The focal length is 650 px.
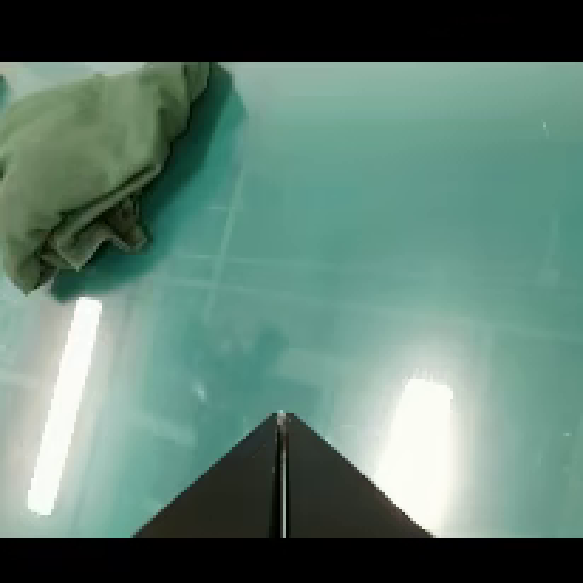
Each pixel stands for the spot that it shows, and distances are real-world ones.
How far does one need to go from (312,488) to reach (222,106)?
0.422 metres

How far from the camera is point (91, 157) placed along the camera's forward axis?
1.557 feet

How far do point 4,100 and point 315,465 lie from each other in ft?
2.170

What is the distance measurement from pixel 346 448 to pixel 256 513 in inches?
10.99

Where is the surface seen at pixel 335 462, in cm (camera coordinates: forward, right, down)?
(13.4, 0.9, 3.6)

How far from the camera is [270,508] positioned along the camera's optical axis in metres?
0.125

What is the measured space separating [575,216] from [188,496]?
296 mm

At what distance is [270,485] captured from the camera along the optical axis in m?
0.125

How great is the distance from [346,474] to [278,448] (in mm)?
21

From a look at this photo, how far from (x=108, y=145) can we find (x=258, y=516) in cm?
41.2

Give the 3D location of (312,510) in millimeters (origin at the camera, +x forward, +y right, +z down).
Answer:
(117, 4, 40)

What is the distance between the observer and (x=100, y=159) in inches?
18.67

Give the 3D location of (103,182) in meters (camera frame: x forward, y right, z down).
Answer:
(0.470, -0.137, -0.079)

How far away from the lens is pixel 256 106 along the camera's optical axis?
0.483 metres

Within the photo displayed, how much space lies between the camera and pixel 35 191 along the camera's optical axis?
467 mm

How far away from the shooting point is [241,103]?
490mm

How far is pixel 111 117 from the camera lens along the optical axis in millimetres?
483

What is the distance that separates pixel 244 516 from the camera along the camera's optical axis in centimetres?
10.8
